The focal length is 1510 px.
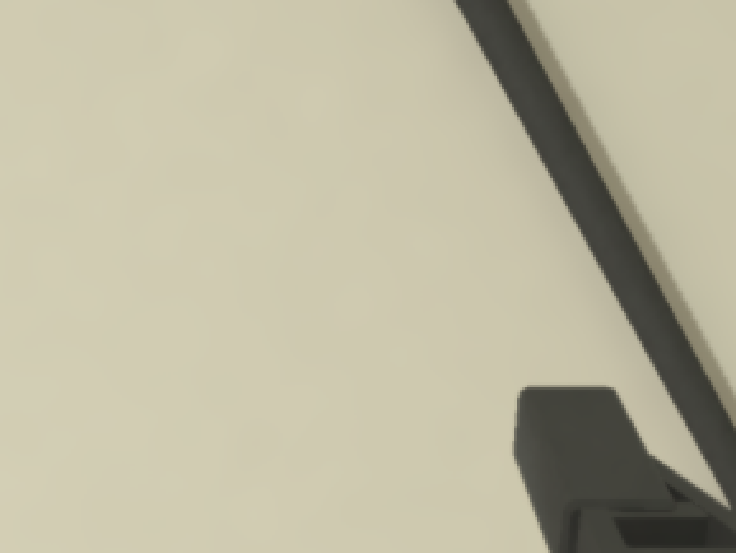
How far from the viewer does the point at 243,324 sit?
22.9cm

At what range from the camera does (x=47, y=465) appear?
0.235 meters

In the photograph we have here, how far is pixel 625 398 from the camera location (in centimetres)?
24.2

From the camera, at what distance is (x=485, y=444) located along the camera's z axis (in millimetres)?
242
